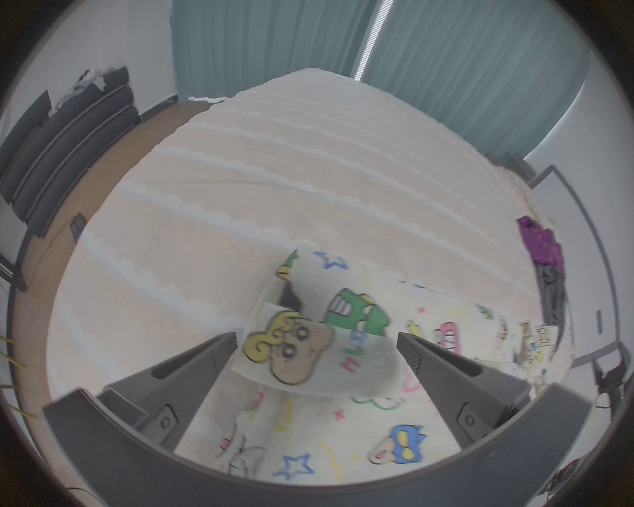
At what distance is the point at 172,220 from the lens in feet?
0.421

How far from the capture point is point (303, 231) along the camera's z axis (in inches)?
6.04

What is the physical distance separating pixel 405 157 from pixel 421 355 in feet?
1.142

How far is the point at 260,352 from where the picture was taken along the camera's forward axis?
0.085m

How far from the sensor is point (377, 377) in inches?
3.52

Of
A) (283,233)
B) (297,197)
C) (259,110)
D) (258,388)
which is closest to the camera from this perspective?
(258,388)

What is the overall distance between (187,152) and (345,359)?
285mm

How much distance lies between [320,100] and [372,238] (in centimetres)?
42.9

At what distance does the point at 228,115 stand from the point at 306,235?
0.948 feet

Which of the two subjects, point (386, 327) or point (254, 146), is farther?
point (254, 146)

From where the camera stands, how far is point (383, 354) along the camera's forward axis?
9.8 cm

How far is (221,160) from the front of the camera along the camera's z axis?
0.577 feet

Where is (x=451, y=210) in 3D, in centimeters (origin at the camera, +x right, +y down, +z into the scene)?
(23.3, -7.4, 24.3)

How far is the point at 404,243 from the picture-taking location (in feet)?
0.580

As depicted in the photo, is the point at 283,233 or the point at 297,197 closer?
the point at 283,233

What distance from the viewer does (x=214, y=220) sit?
0.138m

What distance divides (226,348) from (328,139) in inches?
11.68

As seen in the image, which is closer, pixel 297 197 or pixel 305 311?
pixel 305 311

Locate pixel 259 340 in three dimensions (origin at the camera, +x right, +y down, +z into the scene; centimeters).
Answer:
(-3.2, 5.0, 8.8)

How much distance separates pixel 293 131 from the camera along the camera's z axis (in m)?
0.238

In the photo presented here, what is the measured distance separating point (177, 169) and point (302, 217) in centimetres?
16.6

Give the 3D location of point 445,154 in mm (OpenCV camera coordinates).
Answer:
(397, -304, 401)

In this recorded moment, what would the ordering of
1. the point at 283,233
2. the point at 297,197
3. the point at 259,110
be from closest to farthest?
the point at 283,233, the point at 297,197, the point at 259,110
